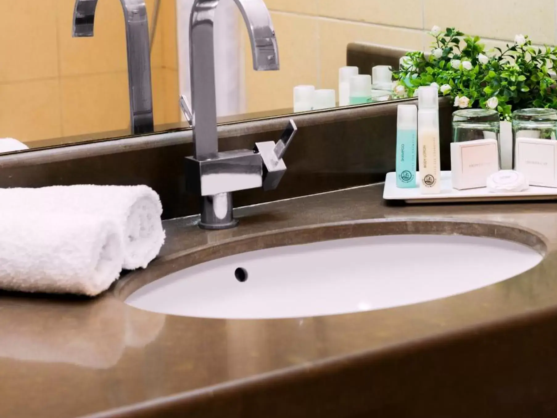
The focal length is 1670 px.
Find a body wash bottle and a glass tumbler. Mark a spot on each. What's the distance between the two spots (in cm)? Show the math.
Body wash bottle: pixel (429, 140), depth ≈ 189.9 cm
Glass tumbler: pixel (535, 126), depth ≈ 194.7 cm
Difference across the image ≈ 12.8 cm
Depth difference = 194.7 - 189.9 = 4.8 cm
Straight-line distance = sqrt(difference across the image^2 + depth difference^2) = sqrt(12.8^2 + 4.8^2) = 13.7 cm
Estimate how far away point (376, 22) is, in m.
2.054
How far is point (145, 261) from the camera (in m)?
1.675
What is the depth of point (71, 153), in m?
1.799
